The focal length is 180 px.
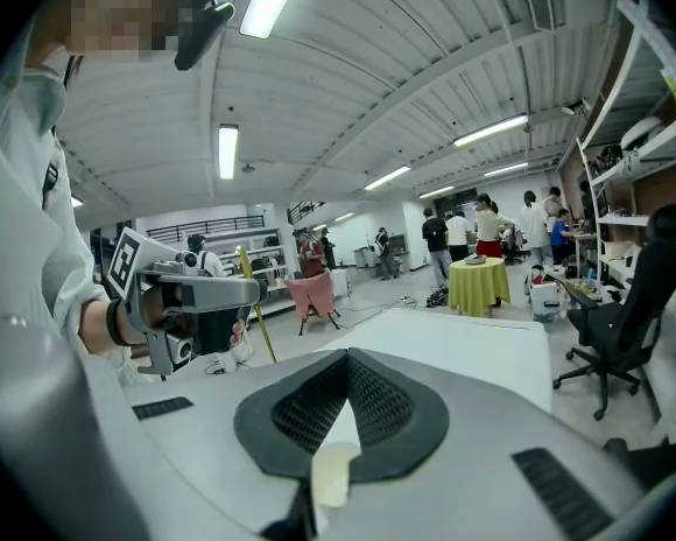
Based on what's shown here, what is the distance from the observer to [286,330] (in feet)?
9.287

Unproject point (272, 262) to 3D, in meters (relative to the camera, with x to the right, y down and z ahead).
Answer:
(-1.510, -0.167, 3.924)

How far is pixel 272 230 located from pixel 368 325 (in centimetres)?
393.1

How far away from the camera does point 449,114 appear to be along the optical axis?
6.198ft

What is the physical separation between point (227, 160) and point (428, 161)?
3.967 meters

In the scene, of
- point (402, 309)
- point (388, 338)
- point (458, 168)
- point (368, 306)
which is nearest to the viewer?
point (388, 338)

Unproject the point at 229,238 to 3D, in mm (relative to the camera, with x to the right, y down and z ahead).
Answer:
(-2461, -702, 3613)

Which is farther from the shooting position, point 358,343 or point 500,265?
point 500,265

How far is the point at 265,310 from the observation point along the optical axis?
369.4 cm

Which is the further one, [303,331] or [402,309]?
[303,331]

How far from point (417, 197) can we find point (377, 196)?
1444mm

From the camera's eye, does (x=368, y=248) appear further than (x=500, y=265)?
Yes

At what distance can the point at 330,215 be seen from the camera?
5.245 metres

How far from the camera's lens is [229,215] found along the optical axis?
20.708 feet

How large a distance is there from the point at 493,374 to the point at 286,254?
14.199 ft

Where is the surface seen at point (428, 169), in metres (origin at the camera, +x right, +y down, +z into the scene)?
(2.486, -2.799, 4.100)

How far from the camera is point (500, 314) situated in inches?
67.16

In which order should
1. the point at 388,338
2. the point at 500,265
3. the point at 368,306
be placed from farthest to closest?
1. the point at 368,306
2. the point at 500,265
3. the point at 388,338

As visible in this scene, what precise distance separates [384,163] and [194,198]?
14.632 ft

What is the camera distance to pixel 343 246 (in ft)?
18.092

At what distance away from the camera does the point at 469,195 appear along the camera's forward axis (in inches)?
180.80

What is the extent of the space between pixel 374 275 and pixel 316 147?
382.1cm

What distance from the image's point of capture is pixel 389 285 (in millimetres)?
4319
